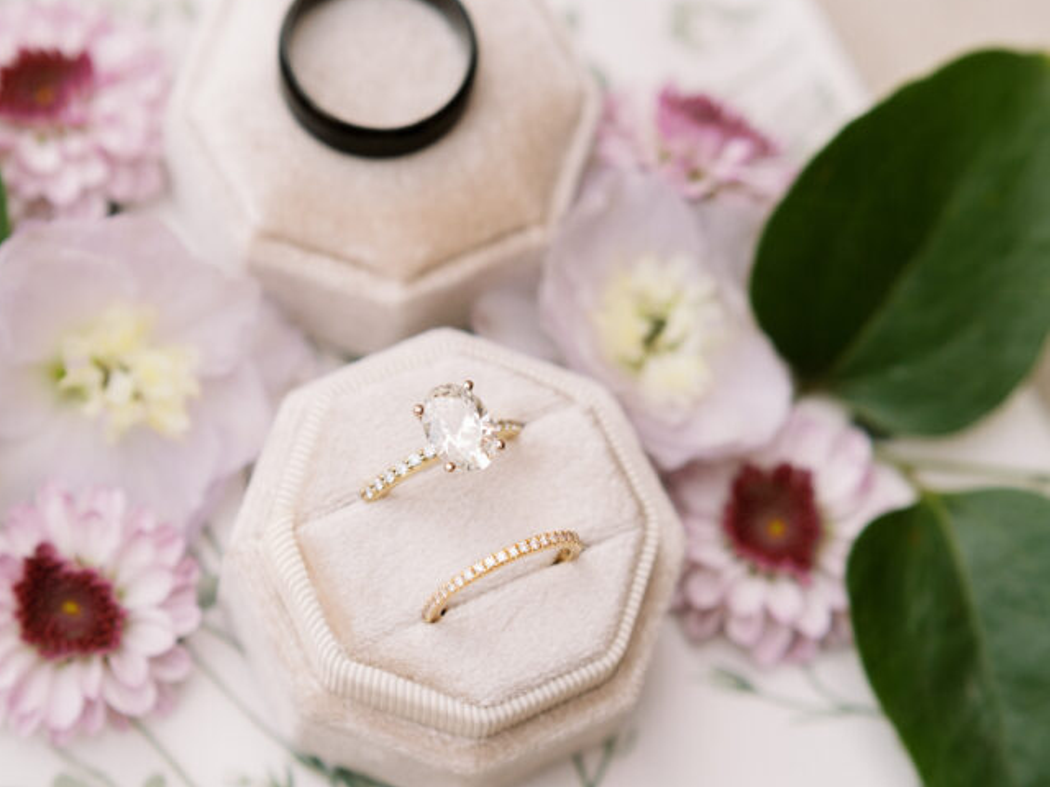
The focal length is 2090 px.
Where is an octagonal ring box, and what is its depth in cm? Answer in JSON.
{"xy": [427, 532], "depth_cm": 21.9}
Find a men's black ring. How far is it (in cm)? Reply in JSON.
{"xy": [350, 128], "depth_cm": 23.1}
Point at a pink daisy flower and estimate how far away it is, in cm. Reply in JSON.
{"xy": [73, 615], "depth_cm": 23.2}
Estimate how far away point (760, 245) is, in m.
0.248
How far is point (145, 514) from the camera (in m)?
0.234
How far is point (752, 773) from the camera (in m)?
0.244
